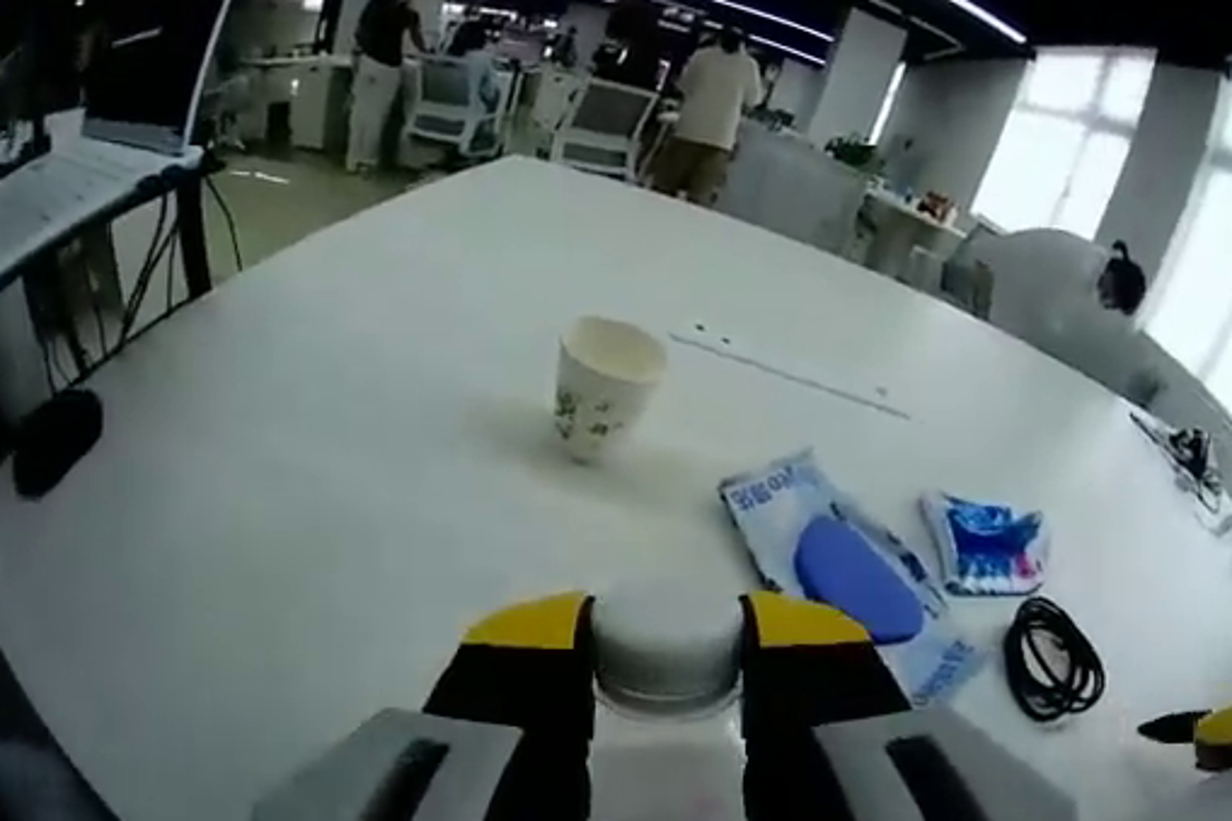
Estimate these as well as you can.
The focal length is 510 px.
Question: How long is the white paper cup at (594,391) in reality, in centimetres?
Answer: 9

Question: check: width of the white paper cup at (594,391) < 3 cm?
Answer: No

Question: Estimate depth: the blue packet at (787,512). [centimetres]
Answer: 34

